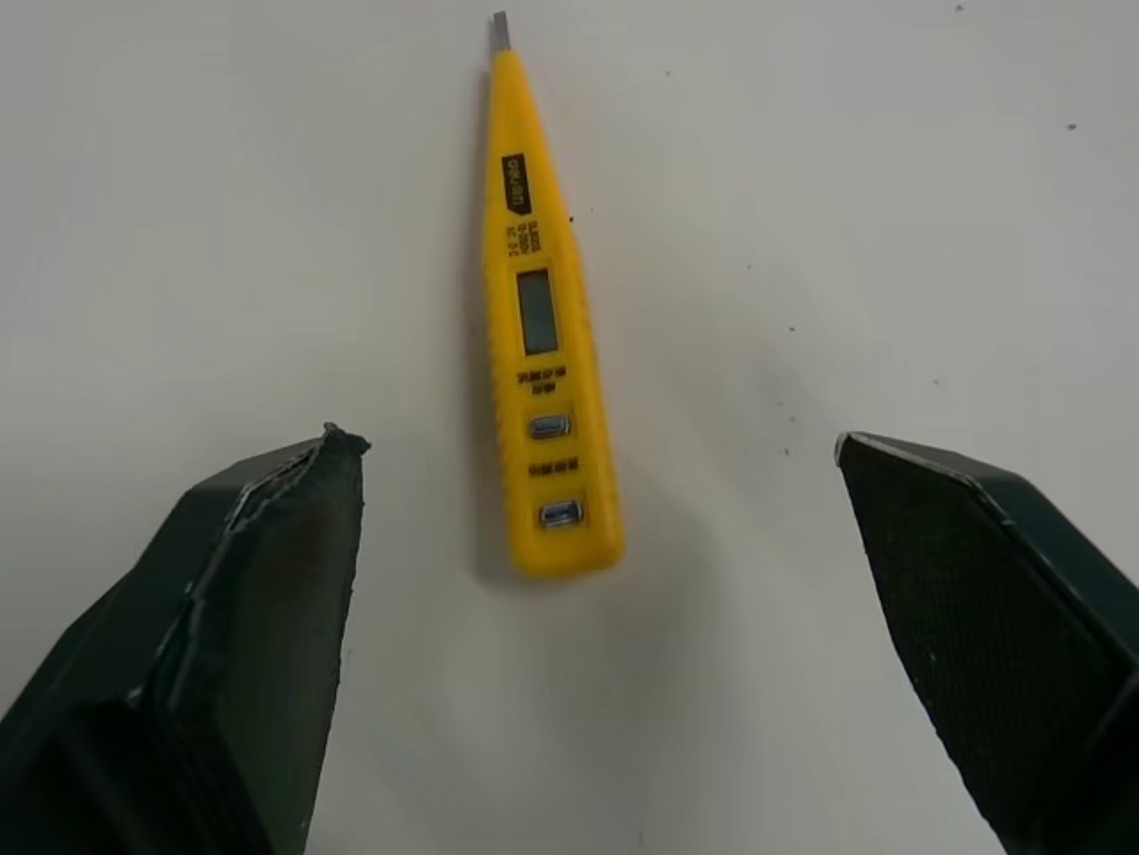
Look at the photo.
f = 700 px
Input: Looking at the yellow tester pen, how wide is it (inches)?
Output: 0.7
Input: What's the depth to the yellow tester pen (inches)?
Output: 4.3
